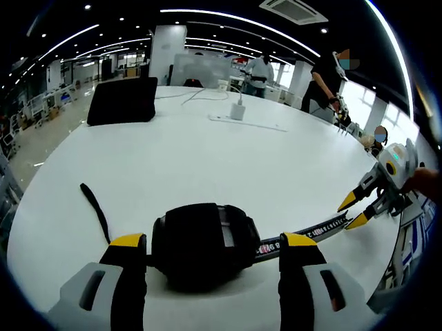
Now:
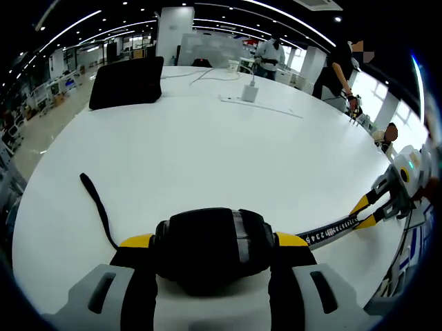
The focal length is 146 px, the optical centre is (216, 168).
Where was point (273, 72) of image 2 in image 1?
[263, 89]
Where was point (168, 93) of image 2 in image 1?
[161, 113]
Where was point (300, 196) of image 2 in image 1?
[287, 202]
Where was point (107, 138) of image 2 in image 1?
[105, 153]
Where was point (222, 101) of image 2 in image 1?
[212, 120]
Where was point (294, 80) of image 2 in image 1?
[284, 96]
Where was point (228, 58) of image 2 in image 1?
[218, 77]
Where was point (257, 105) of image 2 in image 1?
[245, 122]
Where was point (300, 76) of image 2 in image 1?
[289, 91]
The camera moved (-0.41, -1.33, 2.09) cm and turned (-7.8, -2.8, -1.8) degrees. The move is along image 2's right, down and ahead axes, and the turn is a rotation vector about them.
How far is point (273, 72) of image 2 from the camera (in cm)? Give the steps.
Same point in image 1: (263, 89)
Lens distortion: too large to triangulate
Estimated depth ≈ 226.7 cm
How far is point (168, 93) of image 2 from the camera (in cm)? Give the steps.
Same point in image 1: (161, 113)
Lens distortion: too large to triangulate
Estimated depth ≈ 40.2 cm
